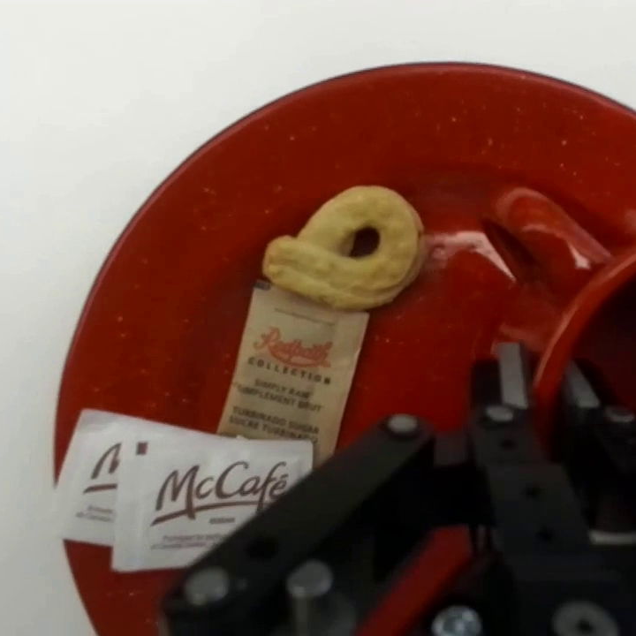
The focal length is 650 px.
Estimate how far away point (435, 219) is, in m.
0.23
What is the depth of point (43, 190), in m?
0.24
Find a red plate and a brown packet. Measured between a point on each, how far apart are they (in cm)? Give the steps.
Red plate: at (442, 131), depth ≈ 21.9 cm
Brown packet: at (301, 341), depth ≈ 22.8 cm
Offset across the image ≈ 8.7 cm
Depth offset = 22.8 − 21.9 = 0.9 cm
Distance = √(offset across the image² + depth offset²) = √(8.7² + 0.9²) = 8.7 cm
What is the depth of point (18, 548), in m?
0.23
